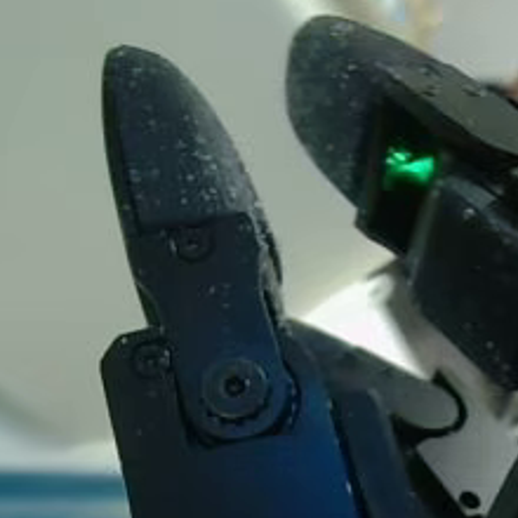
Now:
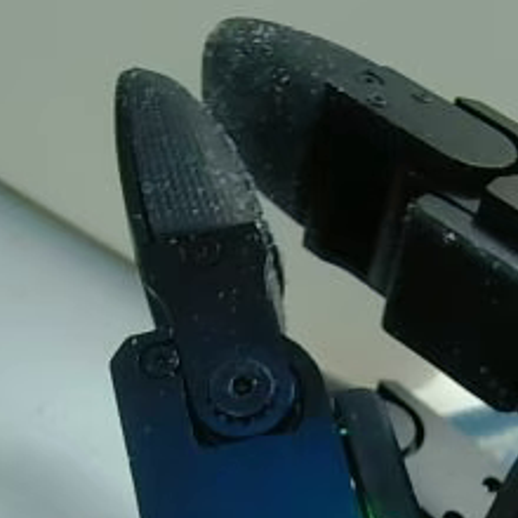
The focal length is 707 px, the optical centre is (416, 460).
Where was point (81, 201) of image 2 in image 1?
out of view
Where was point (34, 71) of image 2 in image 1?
out of view
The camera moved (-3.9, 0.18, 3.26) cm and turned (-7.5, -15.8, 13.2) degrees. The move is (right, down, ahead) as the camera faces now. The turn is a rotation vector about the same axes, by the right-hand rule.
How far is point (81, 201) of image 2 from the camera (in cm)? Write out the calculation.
Same point in image 1: out of view, so can't triangulate
Depth ≈ 18.9 cm
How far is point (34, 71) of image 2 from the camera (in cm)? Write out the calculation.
Same point in image 1: out of view, so can't triangulate
Depth ≈ 16.8 cm
